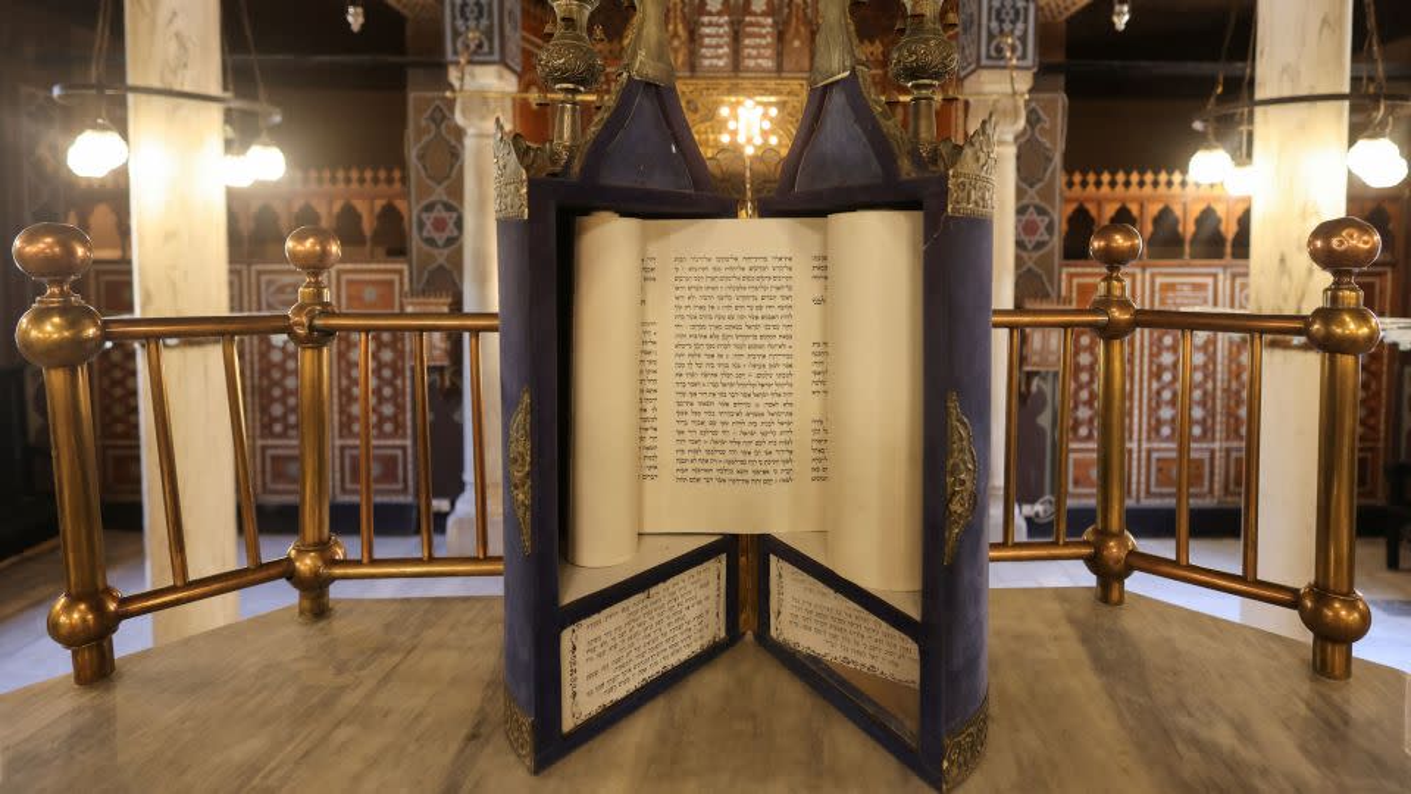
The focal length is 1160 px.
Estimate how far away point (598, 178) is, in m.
1.33
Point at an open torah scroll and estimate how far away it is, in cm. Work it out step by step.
Location: (750, 384)
Edges: (573, 337), (920, 431)
Size in the image = sqrt((920 - 573)^2 + (431 - 337)^2) = 360 px
Real size ≈ 44.5 cm
Depth = focal length * real size / size in the image = 1160 * 44.5 / 360 = 143.4 cm
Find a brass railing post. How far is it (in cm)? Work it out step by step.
Location: (69, 435)
Edges: (52, 224), (91, 682)
Size in the image = sqrt((91 - 52)^2 + (682 - 224)^2) = 460 px
Real size ≈ 62.2 cm
Depth = focal length * real size / size in the image = 1160 * 62.2 / 460 = 156.9 cm
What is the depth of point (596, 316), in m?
1.39
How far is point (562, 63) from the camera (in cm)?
131.5
